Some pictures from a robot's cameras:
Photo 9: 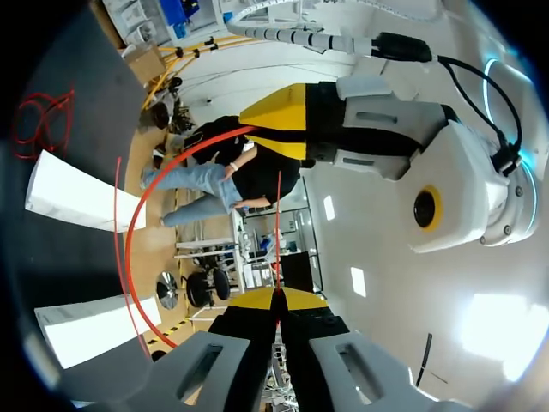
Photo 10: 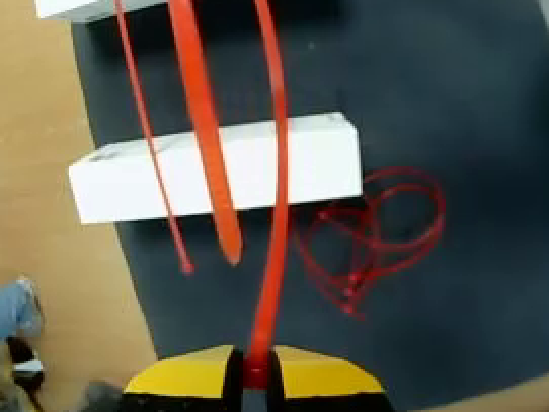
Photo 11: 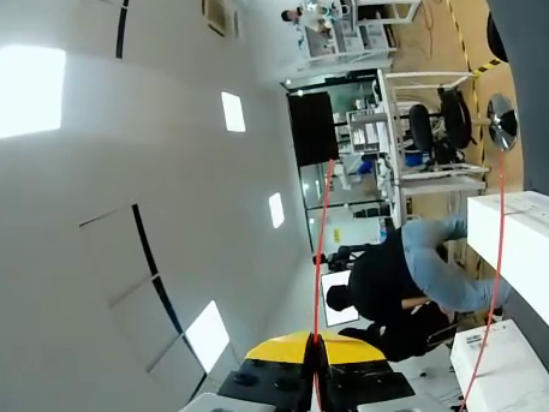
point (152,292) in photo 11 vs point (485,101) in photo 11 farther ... point (152,292) in photo 11
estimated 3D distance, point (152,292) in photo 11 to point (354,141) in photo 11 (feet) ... 7
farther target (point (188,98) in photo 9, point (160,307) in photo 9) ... point (188,98) in photo 9
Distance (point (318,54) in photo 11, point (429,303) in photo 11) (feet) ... 14
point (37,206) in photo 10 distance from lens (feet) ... 5
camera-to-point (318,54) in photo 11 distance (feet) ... 13
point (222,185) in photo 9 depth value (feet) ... 4
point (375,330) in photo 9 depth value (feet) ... 8
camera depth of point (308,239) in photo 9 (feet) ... 19
